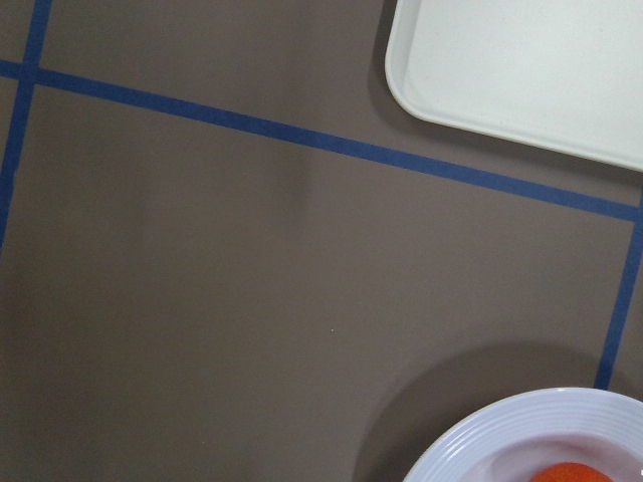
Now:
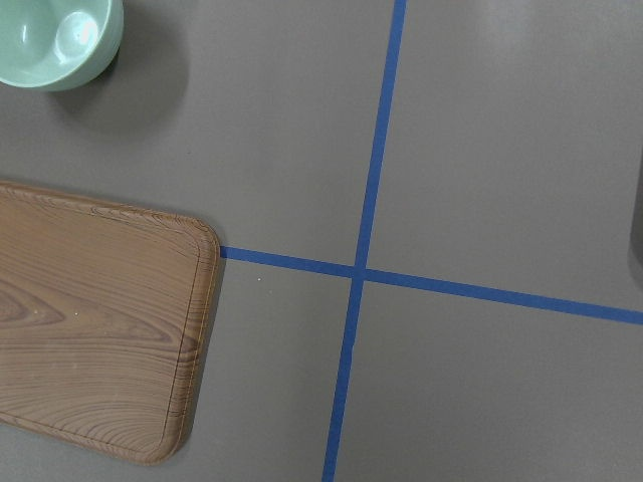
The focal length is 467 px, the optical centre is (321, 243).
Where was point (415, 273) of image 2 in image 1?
[103, 78]
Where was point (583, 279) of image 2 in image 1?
[313, 100]
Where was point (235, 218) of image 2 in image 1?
out of view
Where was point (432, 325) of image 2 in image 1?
[121, 149]
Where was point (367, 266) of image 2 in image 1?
[40, 65]
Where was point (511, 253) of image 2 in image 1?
[228, 60]
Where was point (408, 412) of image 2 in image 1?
[84, 260]
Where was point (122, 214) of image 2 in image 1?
out of view
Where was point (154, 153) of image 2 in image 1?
out of view
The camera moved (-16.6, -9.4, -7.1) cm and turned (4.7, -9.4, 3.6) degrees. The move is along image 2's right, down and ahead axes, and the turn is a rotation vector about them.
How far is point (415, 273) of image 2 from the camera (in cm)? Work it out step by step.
In image 1: (103, 78)
Lens distortion: small
With the camera's turn undone = (103, 78) rotated by (-4.7, 9.4, -3.6) degrees = (186, 139)
Disparity in x = 186 - 415 = -229 px
Pixels from centre = 186 - 321 = -135 px
Depth = (focal length * move right - pixels from centre * move ahead) / disparity = (467 * (-16.6) - (-135) * (-7.1)) / (-229) = (-7752.2 - 958.5) / (-229) = -8710.7 / (-229) = 38.0 cm
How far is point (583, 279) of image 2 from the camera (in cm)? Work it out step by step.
In image 1: (313, 100)
Lens distortion: small
With the camera's turn undone = (313, 100) rotated by (-4.7, 9.4, -3.6) degrees = (382, 138)
Disparity in x = 382 - 583 = -201 px
Pixels from centre = 382 - 321 = 61 px
Depth = (focal length * move right - pixels from centre * move ahead) / disparity = (467 * (-16.6) - 61 * (-7.1)) / (-201) = (-7752.2 - (-433.1)) / (-201) = -7319.1 / (-201) = 36.4 cm
